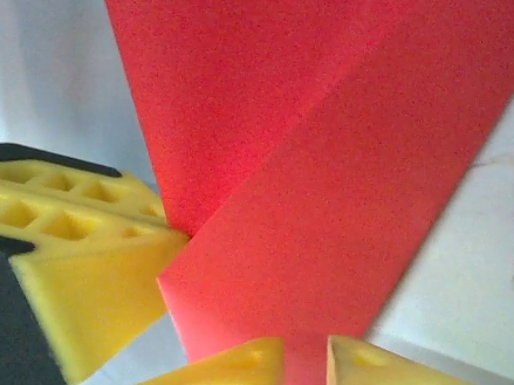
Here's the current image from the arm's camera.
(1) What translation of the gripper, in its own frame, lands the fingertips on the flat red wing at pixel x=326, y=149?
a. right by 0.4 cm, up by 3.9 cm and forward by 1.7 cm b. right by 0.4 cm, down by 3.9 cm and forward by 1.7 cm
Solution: a. right by 0.4 cm, up by 3.9 cm and forward by 1.7 cm
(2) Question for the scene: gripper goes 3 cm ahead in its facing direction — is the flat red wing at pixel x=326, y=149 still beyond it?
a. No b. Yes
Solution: a. No
